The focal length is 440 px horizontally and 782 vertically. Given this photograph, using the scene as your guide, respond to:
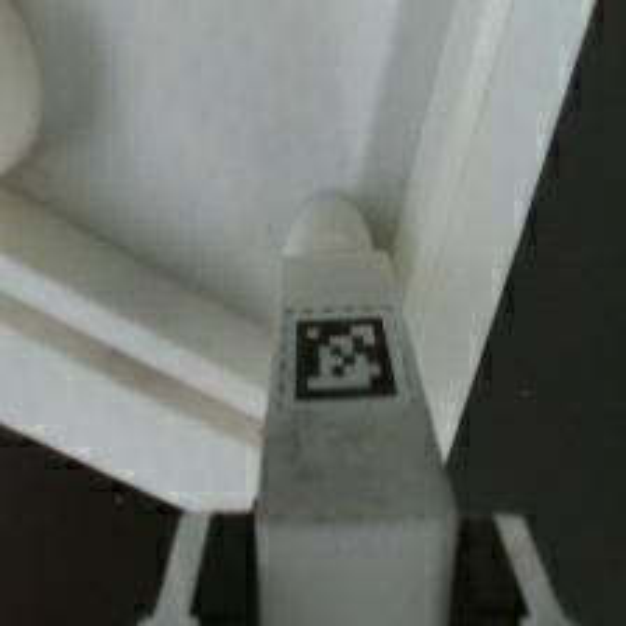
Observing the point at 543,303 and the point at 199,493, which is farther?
the point at 543,303

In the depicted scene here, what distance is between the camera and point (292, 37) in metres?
0.140

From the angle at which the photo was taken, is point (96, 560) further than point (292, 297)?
Yes

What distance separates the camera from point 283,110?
0.145m

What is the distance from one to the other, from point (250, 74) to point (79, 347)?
71mm

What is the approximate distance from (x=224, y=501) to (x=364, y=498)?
93 millimetres

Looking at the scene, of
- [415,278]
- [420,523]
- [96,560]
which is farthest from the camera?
[96,560]

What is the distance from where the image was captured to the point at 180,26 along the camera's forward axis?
0.449 ft

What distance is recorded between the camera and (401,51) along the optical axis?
14.2 cm

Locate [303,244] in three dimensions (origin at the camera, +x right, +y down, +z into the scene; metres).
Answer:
(-0.005, -0.012, 0.141)

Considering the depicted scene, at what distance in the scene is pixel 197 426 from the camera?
0.141 meters

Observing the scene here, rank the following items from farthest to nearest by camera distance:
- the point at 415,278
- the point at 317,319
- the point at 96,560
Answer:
the point at 96,560 → the point at 415,278 → the point at 317,319

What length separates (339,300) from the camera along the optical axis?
0.096m

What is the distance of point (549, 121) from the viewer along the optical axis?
0.402 feet

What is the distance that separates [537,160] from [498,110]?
0.58 inches

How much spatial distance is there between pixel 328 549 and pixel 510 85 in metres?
0.093

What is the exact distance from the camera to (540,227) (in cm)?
16.1

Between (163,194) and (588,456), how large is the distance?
18.0 cm

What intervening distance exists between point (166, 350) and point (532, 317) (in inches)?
5.25

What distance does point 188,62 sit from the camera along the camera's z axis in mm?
140

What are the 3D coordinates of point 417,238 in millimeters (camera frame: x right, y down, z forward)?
(30, -12, 133)

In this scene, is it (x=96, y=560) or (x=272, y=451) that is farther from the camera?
(x=96, y=560)

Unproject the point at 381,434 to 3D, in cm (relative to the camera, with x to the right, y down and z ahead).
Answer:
(1.1, 1.2, 7.2)
